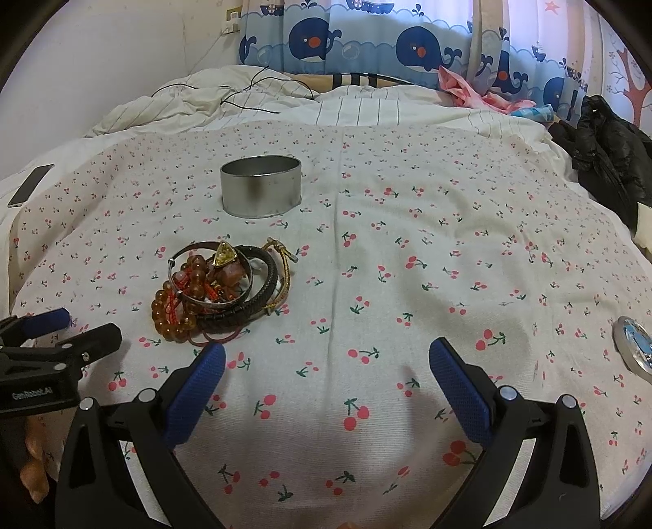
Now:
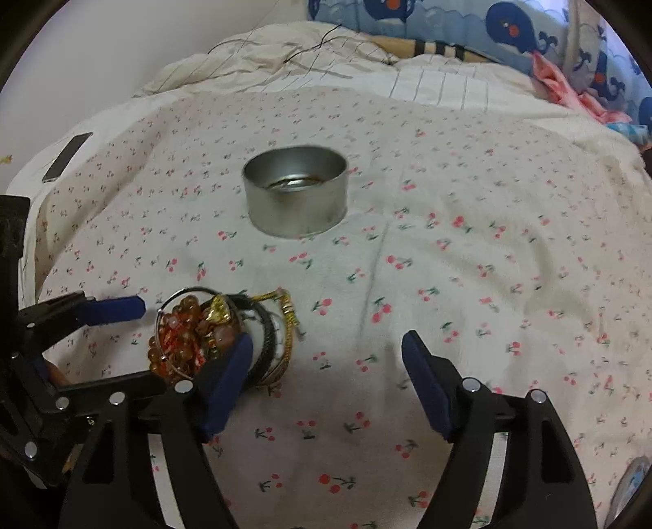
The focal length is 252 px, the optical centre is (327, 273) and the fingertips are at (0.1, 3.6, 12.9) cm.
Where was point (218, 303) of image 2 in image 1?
[224, 247]
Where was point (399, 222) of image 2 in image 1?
[344, 194]
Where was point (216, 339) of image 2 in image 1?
[225, 275]
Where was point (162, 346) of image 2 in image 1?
[178, 285]
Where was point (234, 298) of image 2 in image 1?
[235, 247]
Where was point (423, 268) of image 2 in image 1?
[370, 215]
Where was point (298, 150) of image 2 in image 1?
[258, 158]
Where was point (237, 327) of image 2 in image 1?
[244, 262]
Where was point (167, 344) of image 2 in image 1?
[182, 285]
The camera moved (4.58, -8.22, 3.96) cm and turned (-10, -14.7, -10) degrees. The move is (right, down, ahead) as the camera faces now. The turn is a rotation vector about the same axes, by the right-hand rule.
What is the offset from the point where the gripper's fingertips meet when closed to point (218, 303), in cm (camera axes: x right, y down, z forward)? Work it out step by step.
Same point in image 1: (224, 247)
Lens distortion: small
Corrected for the turn = (224, 247) rotated by (10, 14.7, 10) degrees = (301, 193)
Shift in y = 193 − 303 = -110 px
Pixels from centre = 193 − 273 = -80 px
Depth = (focal length × move down − pixels from centre × move ahead) ÷ shift = (252 × (-8.22) − (-80) × 3.96) ÷ (-110) = (-2071.44 − (-316.8)) ÷ (-110) = -1754.64 ÷ (-110) = 16.0 cm
Right of the camera ≈ -7.4 cm
Down from the camera ≈ 2.0 cm
From the fingertips = (right, down, depth) − fingertips = (-7.4, 2.0, 16.0) − (0.1, 3.6, 12.9) = (-7.5, -1.6, 3.1) cm
Would the fingertips close on that exact spot? no
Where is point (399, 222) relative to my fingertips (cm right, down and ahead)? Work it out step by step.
Same point in image 1: (344, 194)
Lens distortion: small
Corrected for the turn = (344, 194) rotated by (10, 14.7, 10) degrees = (435, 146)
Shift in y = 146 − 222 = -76 px
Pixels from centre = 146 − 273 = -127 px
Depth = (focal length × move down − pixels from centre × move ahead) ÷ shift = (252 × (-8.22) − (-127) × 3.96) ÷ (-76) = (-2071.44 − (-502.92)) ÷ (-76) = -1568.52 ÷ (-76) = 20.6 cm
Right of the camera ≈ 6.2 cm
Down from the camera ≈ -4.4 cm
From the fingertips = (right, down, depth) − fingertips = (6.2, -4.4, 20.6) − (0.1, 3.6, 12.9) = (6.1, -8.0, 7.7) cm
Would the fingertips close on that exact spot? no
